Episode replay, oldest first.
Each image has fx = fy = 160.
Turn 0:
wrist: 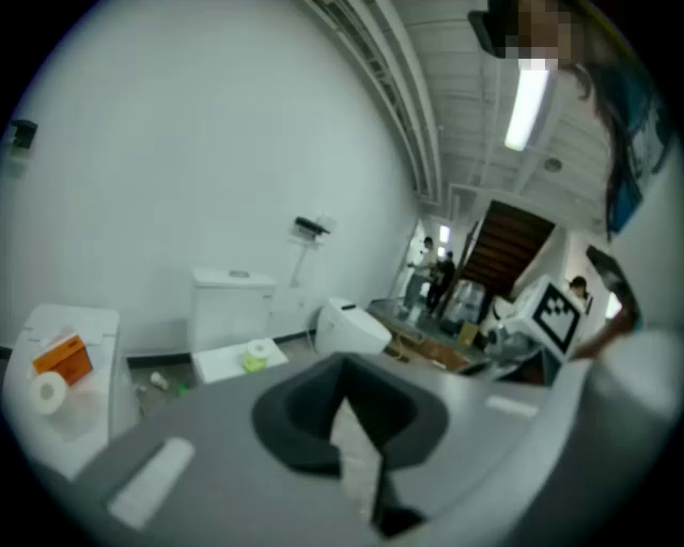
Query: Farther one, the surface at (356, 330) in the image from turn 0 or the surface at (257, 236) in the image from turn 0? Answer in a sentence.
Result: Measured from the camera, the farther of the surface at (356, 330) in the image from turn 0 and the surface at (257, 236) in the image from turn 0 is the surface at (356, 330) in the image from turn 0.
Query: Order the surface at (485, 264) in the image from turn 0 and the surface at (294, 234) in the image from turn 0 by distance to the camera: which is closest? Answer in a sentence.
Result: Between the surface at (485, 264) in the image from turn 0 and the surface at (294, 234) in the image from turn 0, the one closer to the camera is the surface at (294, 234) in the image from turn 0.
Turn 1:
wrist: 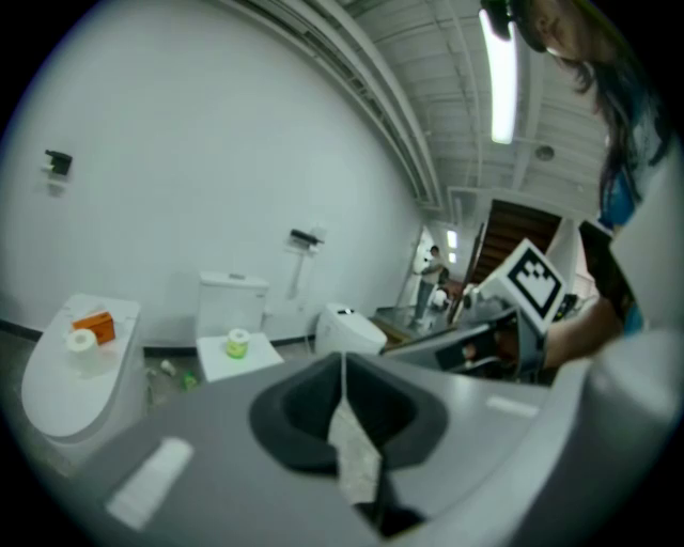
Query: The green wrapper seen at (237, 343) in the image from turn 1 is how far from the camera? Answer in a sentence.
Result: The distance between the lens and the green wrapper seen at (237, 343) in the image from turn 1 is 0.59 m.
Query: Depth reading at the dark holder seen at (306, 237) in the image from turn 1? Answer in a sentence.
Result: The dark holder seen at (306, 237) in the image from turn 1 lies at roughly 1.26 m from the camera.
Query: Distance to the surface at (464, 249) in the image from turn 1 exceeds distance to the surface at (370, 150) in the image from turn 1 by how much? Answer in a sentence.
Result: Relative to the surface at (370, 150) in the image from turn 1, the surface at (464, 249) in the image from turn 1 is further back by 2.12 m.
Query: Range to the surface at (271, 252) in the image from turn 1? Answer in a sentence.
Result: From the look of it, the surface at (271, 252) in the image from turn 1 is 1.17 m from the camera.
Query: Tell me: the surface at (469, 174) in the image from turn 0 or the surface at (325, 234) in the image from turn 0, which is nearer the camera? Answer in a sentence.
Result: Between the surface at (469, 174) in the image from turn 0 and the surface at (325, 234) in the image from turn 0, the one that comes first in depth is the surface at (325, 234) in the image from turn 0.
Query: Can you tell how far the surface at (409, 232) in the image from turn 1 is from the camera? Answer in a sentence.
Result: Along the camera's viewing axis, the surface at (409, 232) in the image from turn 1 is 2.97 m out.
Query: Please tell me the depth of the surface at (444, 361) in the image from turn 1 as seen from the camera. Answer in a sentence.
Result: From the look of it, the surface at (444, 361) in the image from turn 1 is 0.10 m from the camera.
